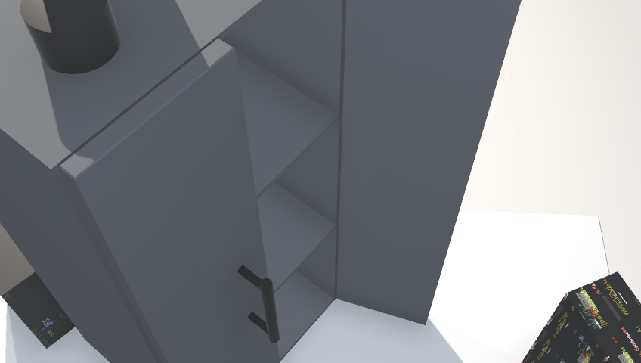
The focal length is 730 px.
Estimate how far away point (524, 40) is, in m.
2.13
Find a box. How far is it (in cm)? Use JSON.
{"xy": [29, 295], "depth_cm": 85.1}
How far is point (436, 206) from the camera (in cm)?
72.8
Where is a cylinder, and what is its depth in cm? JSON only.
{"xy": [72, 33], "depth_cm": 40.0}
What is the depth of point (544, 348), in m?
0.85
